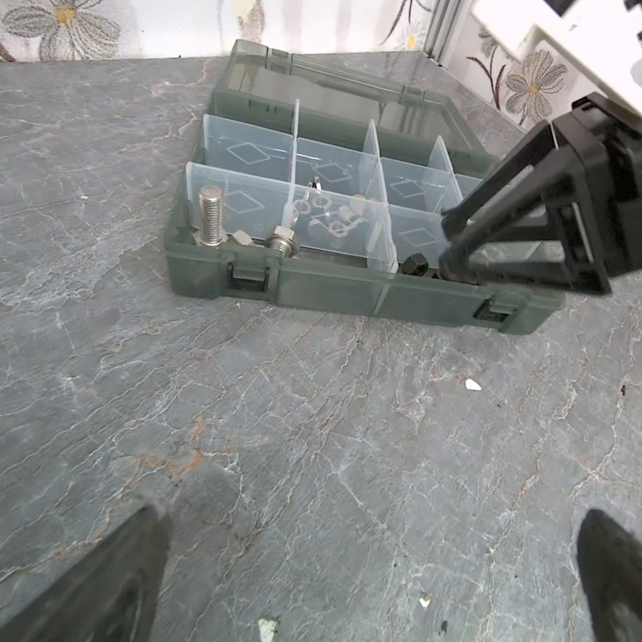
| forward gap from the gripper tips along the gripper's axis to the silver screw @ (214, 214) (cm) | 21 |
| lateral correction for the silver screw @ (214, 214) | left |
